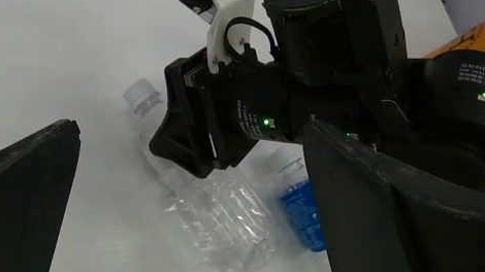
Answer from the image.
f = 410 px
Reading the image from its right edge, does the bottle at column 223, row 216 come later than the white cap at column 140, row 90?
No.
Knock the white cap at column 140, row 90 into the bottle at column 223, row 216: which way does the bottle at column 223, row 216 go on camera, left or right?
Right.
